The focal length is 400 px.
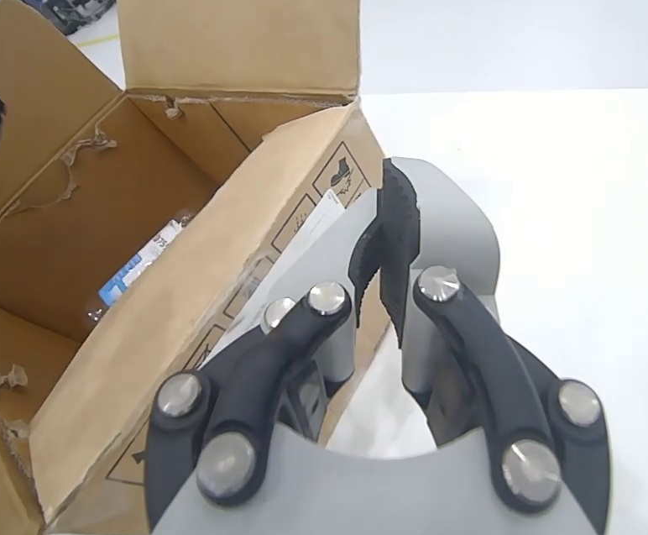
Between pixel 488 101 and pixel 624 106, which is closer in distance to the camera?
pixel 624 106

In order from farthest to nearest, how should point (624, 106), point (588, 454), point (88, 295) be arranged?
point (88, 295), point (624, 106), point (588, 454)

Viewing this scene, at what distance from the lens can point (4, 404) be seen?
236 millimetres

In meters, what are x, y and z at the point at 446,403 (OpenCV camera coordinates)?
(0.025, 0.028, 0.086)

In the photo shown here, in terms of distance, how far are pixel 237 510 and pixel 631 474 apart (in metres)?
0.24

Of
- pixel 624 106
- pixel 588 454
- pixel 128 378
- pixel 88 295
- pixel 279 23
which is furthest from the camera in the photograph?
pixel 88 295

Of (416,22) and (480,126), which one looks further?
(416,22)

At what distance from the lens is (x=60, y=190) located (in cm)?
40.3

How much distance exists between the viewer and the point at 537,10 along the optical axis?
129.0 cm

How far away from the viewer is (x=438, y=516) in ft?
0.19

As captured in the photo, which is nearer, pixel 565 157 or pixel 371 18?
pixel 565 157

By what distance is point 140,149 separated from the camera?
429 mm

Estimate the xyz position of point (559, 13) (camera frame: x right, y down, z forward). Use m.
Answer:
(0.848, -0.918, 1.228)

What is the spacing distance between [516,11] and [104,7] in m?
4.70

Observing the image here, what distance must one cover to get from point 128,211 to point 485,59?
1340mm

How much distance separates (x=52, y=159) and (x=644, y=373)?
49.6 cm

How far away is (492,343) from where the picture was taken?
73mm

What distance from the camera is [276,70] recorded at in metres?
0.25

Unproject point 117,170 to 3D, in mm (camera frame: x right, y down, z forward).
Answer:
(-207, -98, 425)

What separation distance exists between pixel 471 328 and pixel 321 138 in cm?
15.8

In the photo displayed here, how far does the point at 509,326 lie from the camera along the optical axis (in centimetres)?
27.4

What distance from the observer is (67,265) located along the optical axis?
43.2 cm

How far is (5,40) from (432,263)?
0.43m
